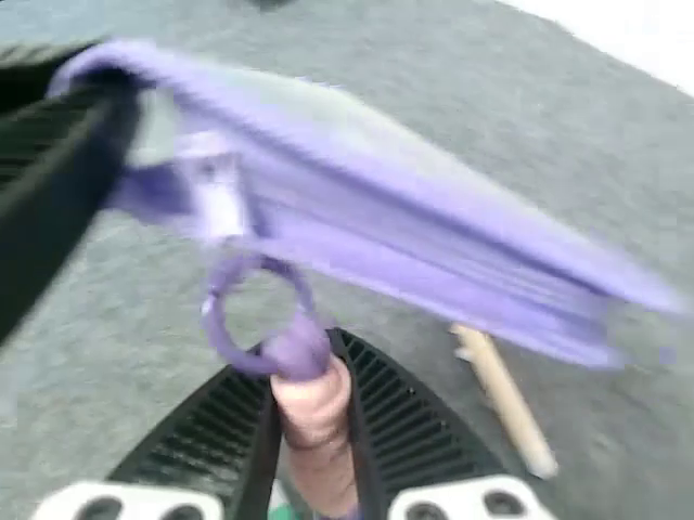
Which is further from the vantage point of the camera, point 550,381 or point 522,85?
point 522,85

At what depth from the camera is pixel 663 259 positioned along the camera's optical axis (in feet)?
0.92

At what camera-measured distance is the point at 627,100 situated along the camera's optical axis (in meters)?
0.35

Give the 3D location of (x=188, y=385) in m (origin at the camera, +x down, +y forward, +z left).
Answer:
(0.063, 0.248, 0.086)

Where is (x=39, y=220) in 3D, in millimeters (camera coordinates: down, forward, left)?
(-6, 76, 49)

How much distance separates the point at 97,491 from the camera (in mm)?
71

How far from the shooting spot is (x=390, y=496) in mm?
78

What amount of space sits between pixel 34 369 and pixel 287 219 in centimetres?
21.9

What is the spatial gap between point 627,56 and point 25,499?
0.46 m

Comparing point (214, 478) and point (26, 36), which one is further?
point (26, 36)

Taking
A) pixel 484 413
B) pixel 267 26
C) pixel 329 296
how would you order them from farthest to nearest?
pixel 267 26 > pixel 329 296 > pixel 484 413

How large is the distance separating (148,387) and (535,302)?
0.21 metres

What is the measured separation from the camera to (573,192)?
0.31m

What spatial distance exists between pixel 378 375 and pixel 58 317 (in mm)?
228

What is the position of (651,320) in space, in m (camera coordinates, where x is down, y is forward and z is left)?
(0.032, 0.261, -0.156)

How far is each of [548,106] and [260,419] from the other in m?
0.32

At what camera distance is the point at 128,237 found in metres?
0.29

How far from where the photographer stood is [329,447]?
118 millimetres

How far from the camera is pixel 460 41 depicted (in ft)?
1.26

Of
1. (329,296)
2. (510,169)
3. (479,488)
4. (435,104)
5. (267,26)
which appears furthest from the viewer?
(267,26)

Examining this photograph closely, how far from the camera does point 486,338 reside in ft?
0.83

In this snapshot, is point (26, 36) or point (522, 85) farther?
point (26, 36)

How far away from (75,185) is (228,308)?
192 mm
